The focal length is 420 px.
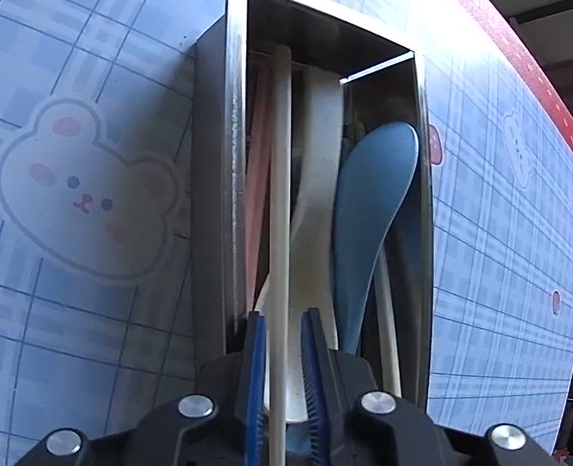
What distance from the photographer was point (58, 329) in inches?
4.87

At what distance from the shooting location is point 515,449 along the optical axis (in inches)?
2.45

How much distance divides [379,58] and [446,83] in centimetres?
10.6

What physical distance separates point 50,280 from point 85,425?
5.3cm

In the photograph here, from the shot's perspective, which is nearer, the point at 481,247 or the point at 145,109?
the point at 145,109

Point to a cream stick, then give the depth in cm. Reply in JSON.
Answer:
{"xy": [279, 221], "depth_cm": 15.7}

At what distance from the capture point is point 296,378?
0.154 m

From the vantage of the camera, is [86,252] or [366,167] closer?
[86,252]

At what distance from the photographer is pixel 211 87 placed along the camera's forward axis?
13.6 centimetres

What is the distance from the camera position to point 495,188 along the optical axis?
0.947ft

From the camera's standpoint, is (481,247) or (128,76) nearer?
(128,76)

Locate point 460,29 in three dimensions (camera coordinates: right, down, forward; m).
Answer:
(0.132, -0.152, 0.273)

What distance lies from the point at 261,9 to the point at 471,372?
264 mm

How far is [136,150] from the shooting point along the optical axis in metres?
0.141

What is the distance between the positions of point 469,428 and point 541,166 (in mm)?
250

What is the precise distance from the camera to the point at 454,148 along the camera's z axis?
255 mm

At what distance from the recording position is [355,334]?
0.168m

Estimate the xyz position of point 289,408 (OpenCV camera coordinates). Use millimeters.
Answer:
(1, 67, 152)
